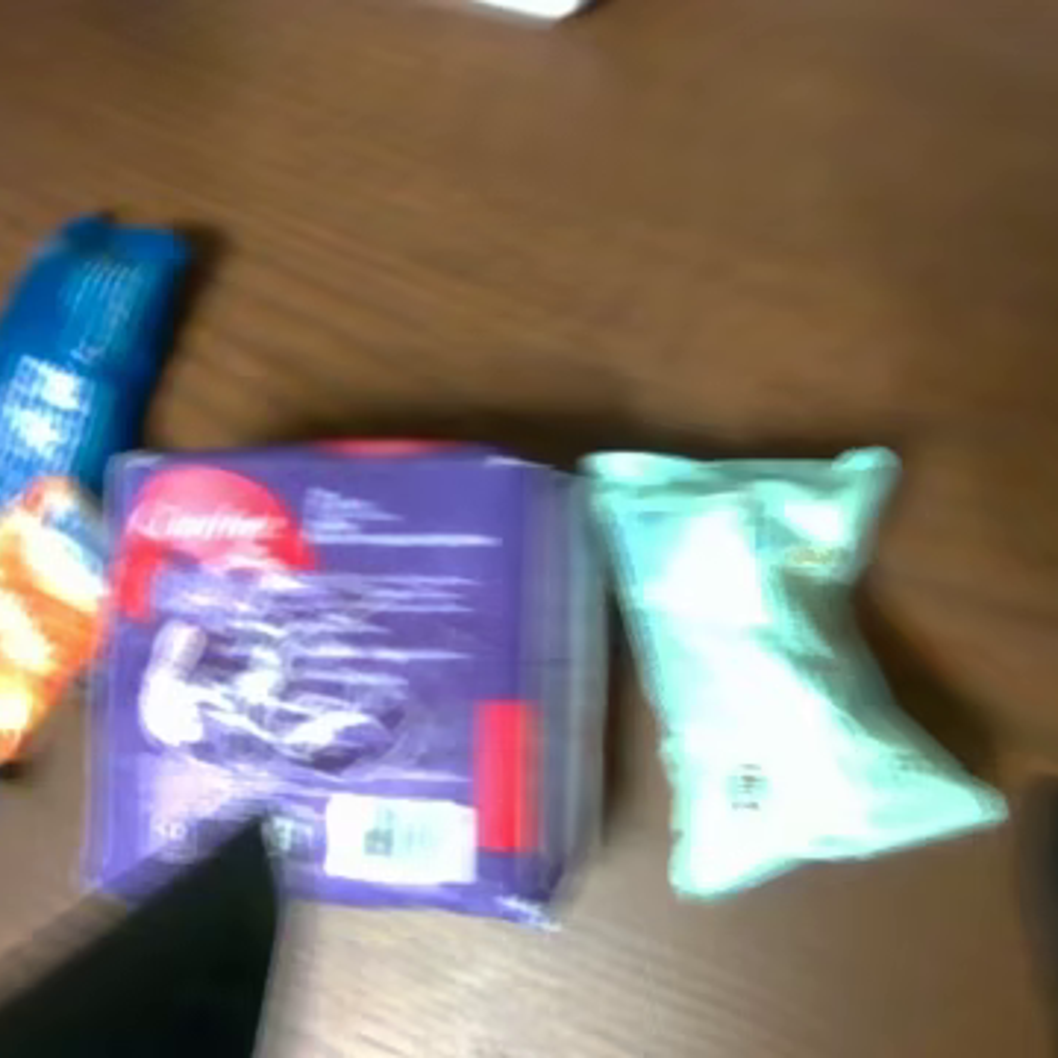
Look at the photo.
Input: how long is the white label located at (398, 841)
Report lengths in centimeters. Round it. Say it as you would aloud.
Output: Four centimetres
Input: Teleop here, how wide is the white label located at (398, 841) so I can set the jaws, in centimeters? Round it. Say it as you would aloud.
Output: Two centimetres
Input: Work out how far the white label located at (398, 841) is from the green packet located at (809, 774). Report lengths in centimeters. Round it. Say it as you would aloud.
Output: Ten centimetres
